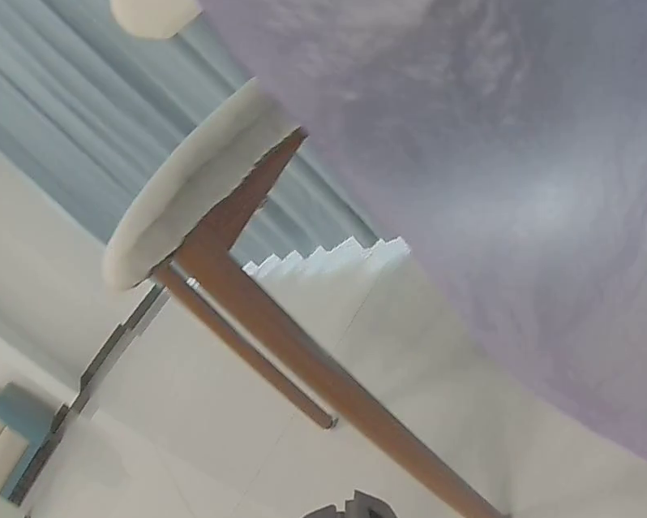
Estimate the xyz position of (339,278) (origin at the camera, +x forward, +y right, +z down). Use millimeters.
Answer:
(1129, 43, 50)

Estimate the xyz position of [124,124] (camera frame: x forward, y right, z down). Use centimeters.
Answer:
(132.2, -66.7, -45.6)

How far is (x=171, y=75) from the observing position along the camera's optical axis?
93.1cm

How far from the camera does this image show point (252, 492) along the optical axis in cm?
72.9

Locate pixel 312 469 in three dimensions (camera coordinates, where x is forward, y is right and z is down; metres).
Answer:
(0.655, -0.021, 0.353)

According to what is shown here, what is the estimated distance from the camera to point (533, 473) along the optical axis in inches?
15.33

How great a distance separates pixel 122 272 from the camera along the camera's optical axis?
0.23 m

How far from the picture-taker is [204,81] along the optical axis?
0.87m

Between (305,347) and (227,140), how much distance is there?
138mm

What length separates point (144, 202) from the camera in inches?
8.76

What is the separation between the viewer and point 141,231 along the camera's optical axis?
0.712ft

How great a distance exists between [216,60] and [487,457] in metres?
0.83

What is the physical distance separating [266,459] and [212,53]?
810mm

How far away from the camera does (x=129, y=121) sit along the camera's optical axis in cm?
127.9

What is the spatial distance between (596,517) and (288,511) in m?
0.48

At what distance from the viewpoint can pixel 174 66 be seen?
0.89 metres
